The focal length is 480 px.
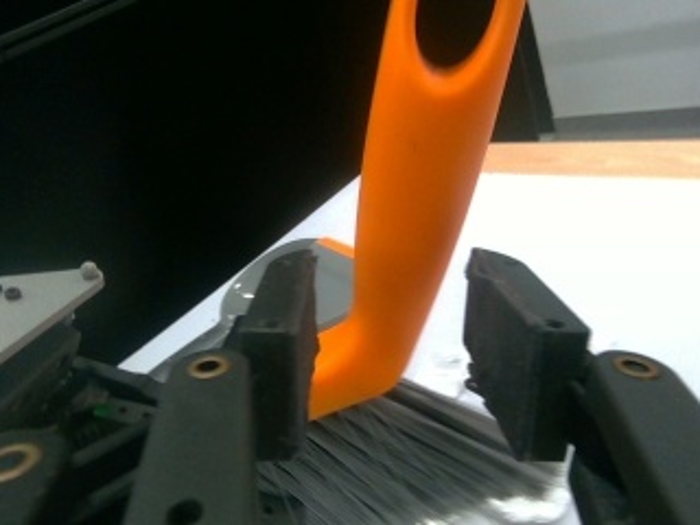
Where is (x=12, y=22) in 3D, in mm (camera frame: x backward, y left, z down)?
(-703, 505, -358)

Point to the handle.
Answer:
(423, 173)

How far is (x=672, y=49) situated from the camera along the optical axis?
56.82 inches

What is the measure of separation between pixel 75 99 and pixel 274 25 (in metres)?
0.371

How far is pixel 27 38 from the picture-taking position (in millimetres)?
706

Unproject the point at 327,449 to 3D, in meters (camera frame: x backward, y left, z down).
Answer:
(-0.302, 0.015, 0.119)

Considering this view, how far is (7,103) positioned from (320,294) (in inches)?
23.86

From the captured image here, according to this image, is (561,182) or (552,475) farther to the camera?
(561,182)

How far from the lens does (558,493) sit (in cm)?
22.1

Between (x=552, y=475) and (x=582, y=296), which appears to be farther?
(x=582, y=296)

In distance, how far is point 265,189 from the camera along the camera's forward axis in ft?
3.035

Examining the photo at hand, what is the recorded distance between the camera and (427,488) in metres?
0.251

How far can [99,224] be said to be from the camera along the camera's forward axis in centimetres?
78.6

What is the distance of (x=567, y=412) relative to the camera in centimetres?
7.3

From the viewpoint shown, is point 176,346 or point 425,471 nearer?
point 425,471

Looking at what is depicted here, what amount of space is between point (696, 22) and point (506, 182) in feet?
4.552

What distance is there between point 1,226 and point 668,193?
85.5 cm

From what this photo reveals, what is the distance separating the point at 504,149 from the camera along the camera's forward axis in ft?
1.792
